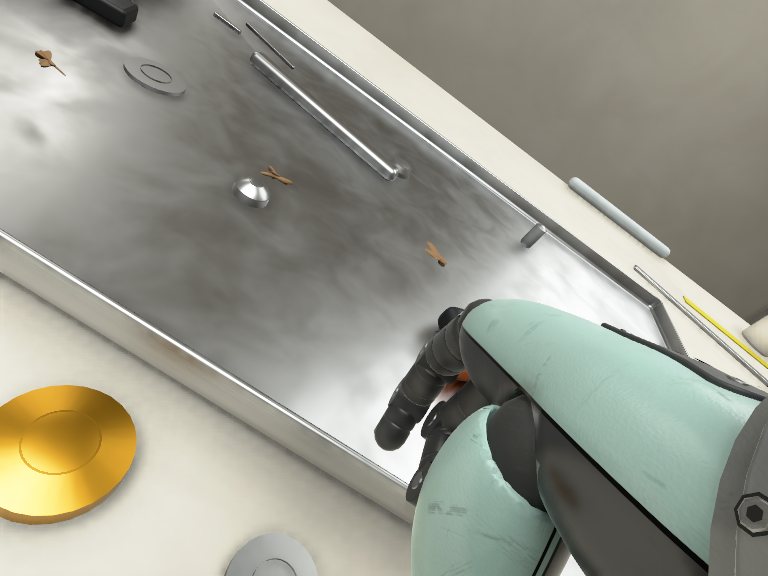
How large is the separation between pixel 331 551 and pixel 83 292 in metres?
0.175

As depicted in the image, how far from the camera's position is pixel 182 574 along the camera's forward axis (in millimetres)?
190

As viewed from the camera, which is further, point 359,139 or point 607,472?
point 359,139

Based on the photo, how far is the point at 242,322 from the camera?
0.288 metres

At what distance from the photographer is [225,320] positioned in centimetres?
28.2

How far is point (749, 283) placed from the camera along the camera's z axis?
7.459 feet

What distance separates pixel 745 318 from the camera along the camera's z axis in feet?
7.775

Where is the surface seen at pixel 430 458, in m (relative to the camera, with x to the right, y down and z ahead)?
(0.016, 0.057, 0.156)

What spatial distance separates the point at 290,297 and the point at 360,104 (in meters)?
0.454

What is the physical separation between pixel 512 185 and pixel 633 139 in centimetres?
155.4

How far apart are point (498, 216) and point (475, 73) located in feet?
5.396

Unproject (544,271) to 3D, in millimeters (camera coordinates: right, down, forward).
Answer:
(222, -23, 637)

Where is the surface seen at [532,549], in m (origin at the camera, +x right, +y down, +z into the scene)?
(0.026, 0.045, 0.080)

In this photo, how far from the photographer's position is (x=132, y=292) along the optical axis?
259 millimetres

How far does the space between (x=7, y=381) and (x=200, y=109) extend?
1.007 ft

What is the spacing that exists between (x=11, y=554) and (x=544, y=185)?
1023 mm

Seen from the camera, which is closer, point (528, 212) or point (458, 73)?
point (528, 212)

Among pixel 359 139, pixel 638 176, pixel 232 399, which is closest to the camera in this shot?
pixel 232 399

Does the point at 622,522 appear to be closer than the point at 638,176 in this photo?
Yes

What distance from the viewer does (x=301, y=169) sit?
0.457 meters

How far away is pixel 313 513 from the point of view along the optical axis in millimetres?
238

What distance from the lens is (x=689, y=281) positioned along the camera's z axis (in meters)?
1.175

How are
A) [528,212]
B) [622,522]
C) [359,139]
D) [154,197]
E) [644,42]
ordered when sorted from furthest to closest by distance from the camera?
[644,42] > [528,212] > [359,139] > [154,197] > [622,522]
